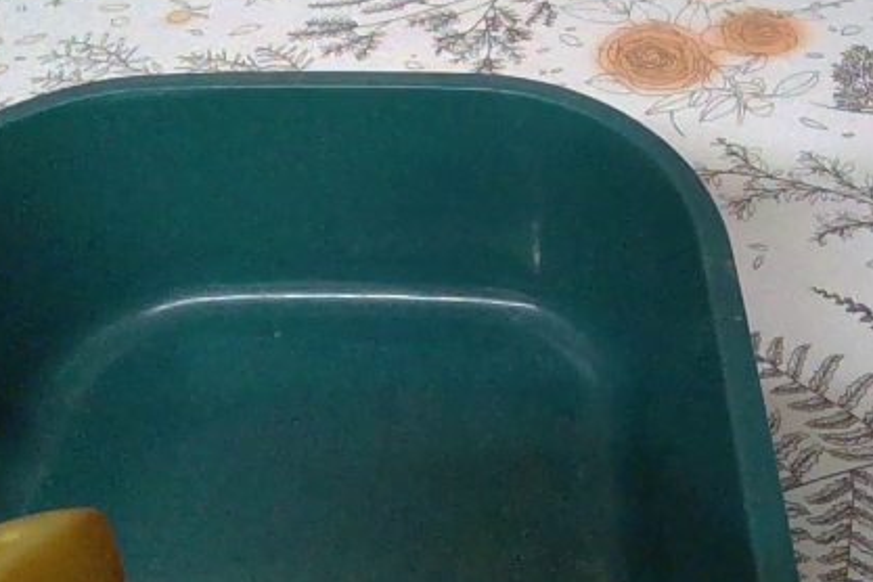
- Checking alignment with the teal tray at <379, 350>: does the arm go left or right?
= left
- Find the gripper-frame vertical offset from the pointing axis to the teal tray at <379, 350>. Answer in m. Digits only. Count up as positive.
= -0.040
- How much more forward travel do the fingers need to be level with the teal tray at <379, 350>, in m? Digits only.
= 0.102
